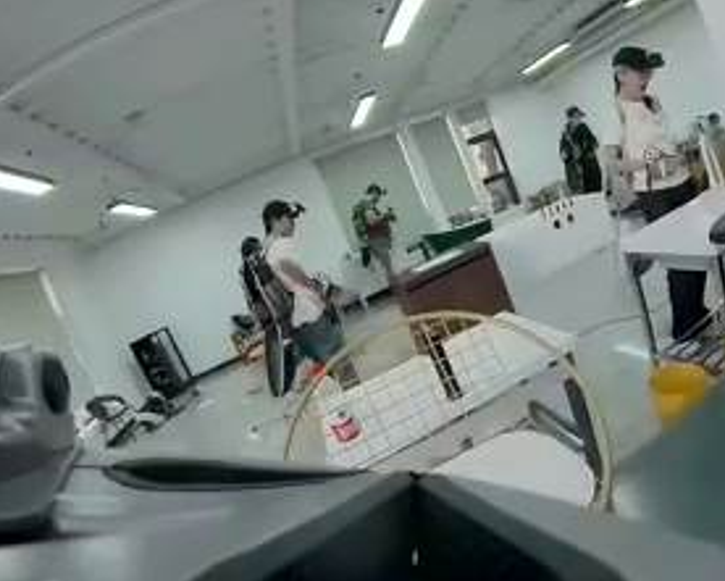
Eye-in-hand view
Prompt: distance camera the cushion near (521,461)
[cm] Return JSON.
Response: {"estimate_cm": 59.9}

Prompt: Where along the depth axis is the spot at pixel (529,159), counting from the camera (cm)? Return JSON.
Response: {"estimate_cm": 497.6}

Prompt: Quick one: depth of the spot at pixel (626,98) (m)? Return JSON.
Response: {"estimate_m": 1.447}

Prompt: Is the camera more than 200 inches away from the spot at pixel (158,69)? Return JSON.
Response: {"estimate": false}

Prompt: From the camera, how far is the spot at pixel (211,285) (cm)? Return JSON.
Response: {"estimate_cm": 561.6}

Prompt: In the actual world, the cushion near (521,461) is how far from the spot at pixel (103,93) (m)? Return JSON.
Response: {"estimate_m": 3.264}

